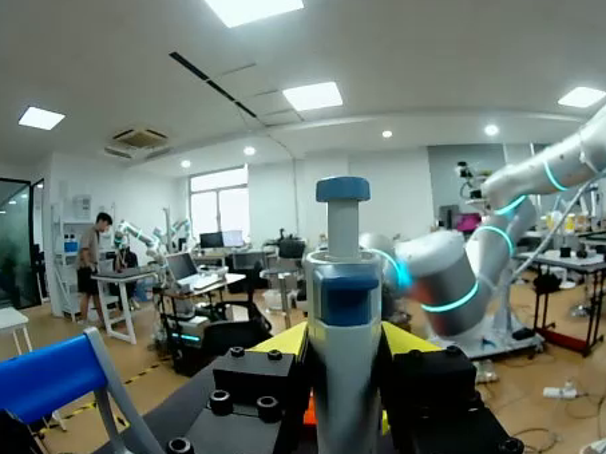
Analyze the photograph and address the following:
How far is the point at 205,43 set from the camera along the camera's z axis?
1.846 m

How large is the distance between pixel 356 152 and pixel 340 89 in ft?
7.981

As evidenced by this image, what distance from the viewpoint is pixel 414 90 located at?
2912 millimetres

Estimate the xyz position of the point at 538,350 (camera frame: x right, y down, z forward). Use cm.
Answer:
(182.1, 102.5, 152.0)

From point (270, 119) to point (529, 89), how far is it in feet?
11.521

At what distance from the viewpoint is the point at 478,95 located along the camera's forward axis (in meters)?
2.852

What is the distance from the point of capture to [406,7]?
4.916 feet

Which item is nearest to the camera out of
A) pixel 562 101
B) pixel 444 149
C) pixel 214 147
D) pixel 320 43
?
pixel 320 43

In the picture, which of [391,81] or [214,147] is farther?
[214,147]

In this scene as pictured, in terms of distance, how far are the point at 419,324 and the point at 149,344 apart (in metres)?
2.921

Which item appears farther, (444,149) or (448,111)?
(444,149)

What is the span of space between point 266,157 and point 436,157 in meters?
3.308

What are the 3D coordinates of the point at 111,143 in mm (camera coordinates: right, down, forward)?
(-3022, -1225, 3544)

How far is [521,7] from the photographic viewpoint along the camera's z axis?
3.723 feet

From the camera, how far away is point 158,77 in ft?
7.136

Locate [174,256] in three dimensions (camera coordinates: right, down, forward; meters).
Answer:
(-1.095, 0.251, 2.232)

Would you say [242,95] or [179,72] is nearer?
[179,72]

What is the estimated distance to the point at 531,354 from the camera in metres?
1.512

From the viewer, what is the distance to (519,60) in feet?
6.081

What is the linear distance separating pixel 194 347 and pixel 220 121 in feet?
9.290

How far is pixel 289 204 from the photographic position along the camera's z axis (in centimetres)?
548.3

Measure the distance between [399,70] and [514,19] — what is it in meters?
1.332

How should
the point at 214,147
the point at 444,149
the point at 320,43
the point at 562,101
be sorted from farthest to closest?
1. the point at 444,149
2. the point at 214,147
3. the point at 562,101
4. the point at 320,43
